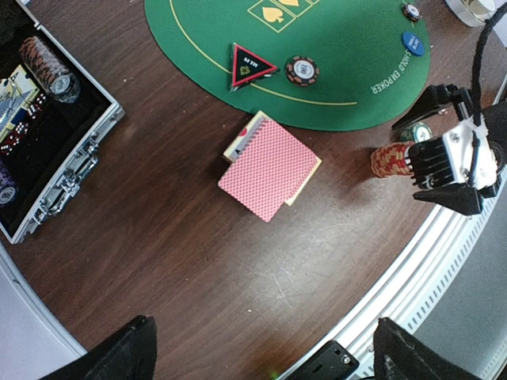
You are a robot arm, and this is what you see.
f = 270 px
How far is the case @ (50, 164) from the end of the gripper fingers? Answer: That's about 27.2 centimetres.
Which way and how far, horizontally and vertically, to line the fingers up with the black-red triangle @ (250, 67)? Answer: 1.5 centimetres left and 10.8 centimetres up in the gripper frame.
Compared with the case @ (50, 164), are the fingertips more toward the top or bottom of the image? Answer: The fingertips are closer to the bottom edge than the case @ (50, 164).
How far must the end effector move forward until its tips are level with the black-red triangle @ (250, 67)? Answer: Close to 26.7 centimetres.
